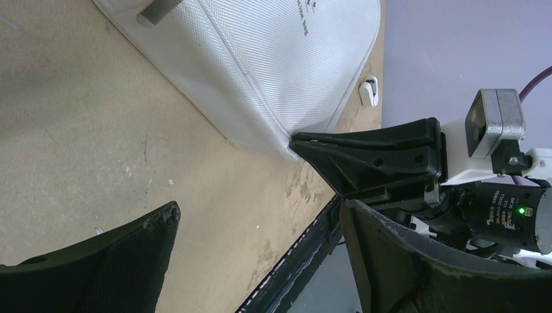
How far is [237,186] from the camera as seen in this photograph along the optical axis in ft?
1.137

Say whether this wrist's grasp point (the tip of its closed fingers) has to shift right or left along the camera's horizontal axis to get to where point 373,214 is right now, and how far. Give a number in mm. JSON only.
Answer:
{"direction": "right", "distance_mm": 49}

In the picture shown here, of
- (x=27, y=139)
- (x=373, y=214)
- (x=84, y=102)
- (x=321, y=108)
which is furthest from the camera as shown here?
(x=321, y=108)

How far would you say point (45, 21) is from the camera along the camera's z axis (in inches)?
6.85

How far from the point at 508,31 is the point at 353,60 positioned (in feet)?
1.557

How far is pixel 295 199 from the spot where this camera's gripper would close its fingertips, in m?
0.326

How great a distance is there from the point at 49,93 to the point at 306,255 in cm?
46.4

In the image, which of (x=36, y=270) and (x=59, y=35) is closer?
(x=36, y=270)

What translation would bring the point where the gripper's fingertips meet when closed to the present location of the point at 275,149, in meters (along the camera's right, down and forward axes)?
(0.003, -0.035, 0.122)

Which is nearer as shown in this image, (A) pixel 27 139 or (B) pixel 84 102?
(A) pixel 27 139

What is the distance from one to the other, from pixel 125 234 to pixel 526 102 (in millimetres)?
788

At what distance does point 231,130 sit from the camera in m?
0.284

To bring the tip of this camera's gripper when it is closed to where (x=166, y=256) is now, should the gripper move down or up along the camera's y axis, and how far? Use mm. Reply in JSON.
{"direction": "down", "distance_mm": 22}

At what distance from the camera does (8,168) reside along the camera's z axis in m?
0.173

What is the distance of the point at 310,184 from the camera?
500mm

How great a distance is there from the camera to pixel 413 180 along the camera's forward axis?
22.9 cm

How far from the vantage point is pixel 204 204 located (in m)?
0.308

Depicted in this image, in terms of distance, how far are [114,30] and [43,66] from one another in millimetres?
54

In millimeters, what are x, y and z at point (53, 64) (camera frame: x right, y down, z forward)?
(-148, -62, 180)

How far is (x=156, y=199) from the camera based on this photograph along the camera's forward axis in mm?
260

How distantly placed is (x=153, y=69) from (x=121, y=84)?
3.0 centimetres

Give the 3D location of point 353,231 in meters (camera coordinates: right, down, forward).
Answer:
(0.037, 0.036, 0.141)

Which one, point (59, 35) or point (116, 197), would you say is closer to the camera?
point (59, 35)

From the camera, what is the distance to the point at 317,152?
0.263 metres

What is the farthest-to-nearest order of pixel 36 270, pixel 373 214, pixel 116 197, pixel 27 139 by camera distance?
pixel 116 197
pixel 27 139
pixel 373 214
pixel 36 270

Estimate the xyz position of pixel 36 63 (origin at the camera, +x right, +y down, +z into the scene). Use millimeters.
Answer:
(-153, -60, 174)

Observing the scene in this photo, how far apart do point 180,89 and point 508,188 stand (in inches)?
11.95
